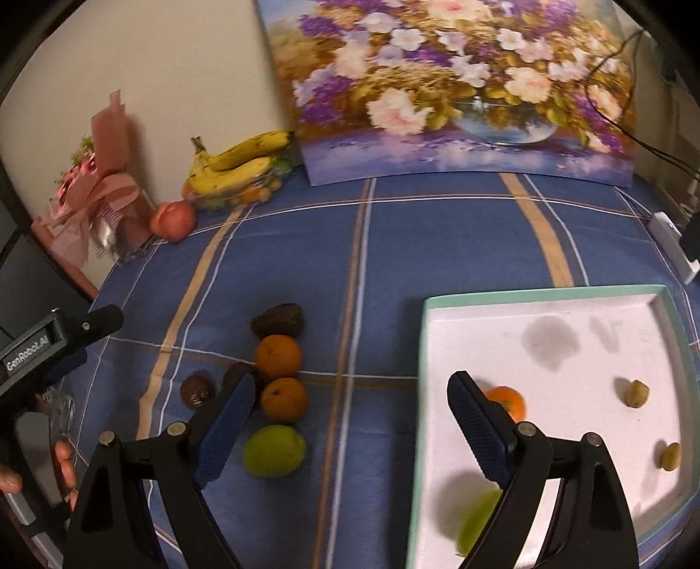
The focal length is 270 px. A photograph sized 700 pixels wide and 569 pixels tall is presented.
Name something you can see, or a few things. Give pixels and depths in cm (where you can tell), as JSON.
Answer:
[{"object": "orange fruit", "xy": [508, 402]}, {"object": "table", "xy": [438, 237], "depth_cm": 27.1}, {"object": "blurred green fruit", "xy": [477, 521]}, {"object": "white tray", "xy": [569, 302], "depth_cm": 17.8}]

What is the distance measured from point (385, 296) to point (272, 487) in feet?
0.635

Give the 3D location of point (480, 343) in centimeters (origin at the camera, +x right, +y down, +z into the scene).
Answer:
(10.5, 3.4, 19.6)

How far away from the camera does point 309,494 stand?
0.159 m

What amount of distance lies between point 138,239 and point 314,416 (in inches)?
21.13

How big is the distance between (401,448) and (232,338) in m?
0.196

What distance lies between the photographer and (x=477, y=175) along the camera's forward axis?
1.074 feet

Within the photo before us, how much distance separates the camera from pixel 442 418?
0.171 metres

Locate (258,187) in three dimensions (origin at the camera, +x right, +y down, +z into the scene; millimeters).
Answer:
(-146, -183, 389)

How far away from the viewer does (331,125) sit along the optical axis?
0.328m

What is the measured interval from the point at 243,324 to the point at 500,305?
24.6 cm

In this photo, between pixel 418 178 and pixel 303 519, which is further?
pixel 418 178

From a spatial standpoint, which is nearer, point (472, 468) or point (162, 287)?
point (472, 468)

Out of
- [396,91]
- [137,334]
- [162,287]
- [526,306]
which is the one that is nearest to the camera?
[526,306]

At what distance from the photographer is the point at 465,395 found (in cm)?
8.9

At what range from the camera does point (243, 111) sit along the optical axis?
37.2 cm

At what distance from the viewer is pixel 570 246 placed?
8.54 inches

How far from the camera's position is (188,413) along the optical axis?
0.218 m
